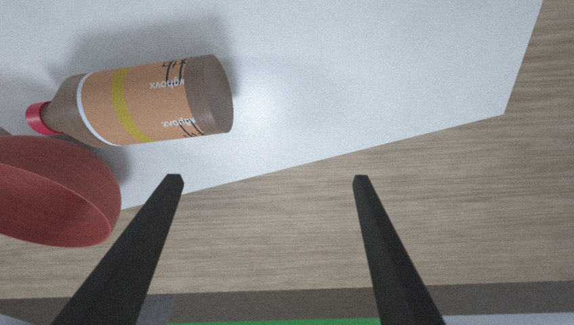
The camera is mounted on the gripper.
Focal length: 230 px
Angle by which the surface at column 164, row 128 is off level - 12 degrees
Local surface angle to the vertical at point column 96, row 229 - 12 degrees
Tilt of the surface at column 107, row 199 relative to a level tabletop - 83 degrees
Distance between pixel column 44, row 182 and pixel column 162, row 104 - 27.7 centimeters
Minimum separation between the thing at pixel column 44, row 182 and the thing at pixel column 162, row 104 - 1.9 centimeters
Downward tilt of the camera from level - 47 degrees
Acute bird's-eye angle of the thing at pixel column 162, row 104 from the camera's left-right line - 8 degrees
